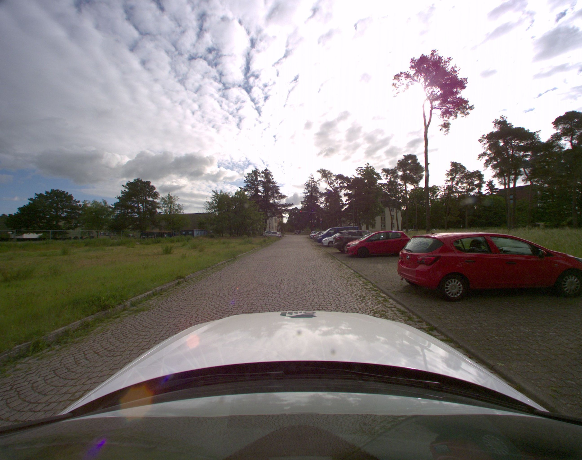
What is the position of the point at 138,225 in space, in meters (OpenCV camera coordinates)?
(-46.44, -1.03, 64.56)

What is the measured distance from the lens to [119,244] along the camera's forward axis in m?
23.5

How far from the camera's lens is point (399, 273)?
19.4ft

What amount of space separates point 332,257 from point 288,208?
5556cm

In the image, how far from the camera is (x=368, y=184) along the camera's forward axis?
61.5m

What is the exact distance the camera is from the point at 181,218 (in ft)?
245

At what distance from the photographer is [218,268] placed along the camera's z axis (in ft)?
31.8

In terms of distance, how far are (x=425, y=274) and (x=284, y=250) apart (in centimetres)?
1341

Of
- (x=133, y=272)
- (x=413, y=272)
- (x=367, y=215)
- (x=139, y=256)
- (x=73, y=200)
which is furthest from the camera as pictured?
(x=73, y=200)

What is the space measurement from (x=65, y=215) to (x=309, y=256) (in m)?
93.4

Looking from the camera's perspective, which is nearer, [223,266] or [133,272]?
[133,272]

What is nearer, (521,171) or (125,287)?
(125,287)

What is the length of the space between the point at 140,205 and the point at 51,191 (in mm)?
26551

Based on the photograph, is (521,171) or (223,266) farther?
(521,171)

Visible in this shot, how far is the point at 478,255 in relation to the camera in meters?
4.80

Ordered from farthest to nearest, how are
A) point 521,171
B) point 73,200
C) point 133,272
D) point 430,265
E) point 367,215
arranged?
point 73,200, point 367,215, point 521,171, point 133,272, point 430,265

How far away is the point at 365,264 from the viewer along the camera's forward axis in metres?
10.0

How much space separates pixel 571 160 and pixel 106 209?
368ft

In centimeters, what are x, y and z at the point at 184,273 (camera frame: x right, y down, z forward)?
(-391, 158, 769)

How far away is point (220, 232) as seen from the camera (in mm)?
43396

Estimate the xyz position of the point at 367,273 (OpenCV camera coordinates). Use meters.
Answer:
(2.58, 1.60, 7.80)

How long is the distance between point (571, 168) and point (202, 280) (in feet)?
199

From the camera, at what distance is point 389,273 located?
25.9 ft
